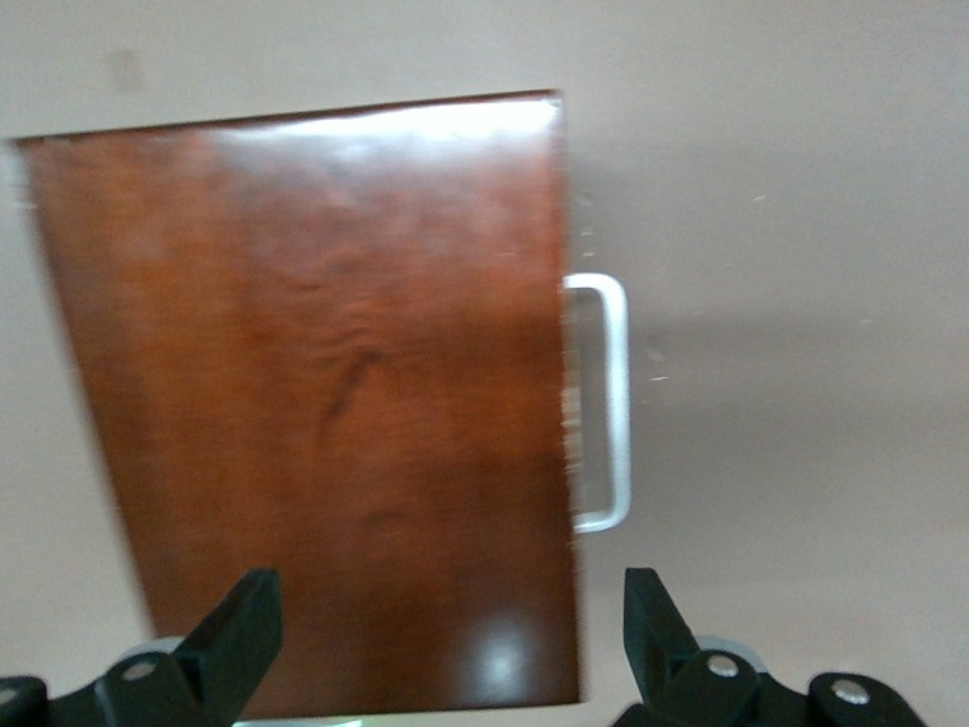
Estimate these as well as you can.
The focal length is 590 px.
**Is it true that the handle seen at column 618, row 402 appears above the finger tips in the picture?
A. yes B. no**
A

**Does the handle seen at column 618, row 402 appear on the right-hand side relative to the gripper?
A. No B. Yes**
B

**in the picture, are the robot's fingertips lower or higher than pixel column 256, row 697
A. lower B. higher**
B

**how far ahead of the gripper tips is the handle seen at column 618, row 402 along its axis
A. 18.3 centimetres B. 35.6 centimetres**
B

